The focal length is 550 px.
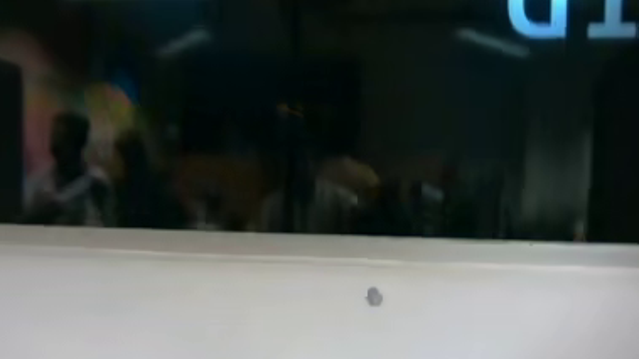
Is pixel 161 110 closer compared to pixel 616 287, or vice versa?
pixel 616 287

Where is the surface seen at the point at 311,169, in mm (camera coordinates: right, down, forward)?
(-10, -11, 621)

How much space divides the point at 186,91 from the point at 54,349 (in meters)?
0.349

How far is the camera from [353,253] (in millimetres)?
611

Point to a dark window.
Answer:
[279, 88]

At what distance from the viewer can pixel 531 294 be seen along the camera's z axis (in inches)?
23.14

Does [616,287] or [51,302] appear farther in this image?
[51,302]

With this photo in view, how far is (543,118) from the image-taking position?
0.595 meters

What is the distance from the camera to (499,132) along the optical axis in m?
0.600

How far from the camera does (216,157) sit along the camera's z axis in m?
0.632

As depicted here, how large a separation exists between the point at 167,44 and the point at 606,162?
1.646ft

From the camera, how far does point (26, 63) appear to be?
2.160ft

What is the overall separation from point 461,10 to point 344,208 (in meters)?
0.247

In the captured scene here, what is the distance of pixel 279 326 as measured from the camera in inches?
24.21

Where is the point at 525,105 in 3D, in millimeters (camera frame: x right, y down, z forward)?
(220, -79, 597)

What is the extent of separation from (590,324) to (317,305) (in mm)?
295

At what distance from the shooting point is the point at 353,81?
0.617 metres
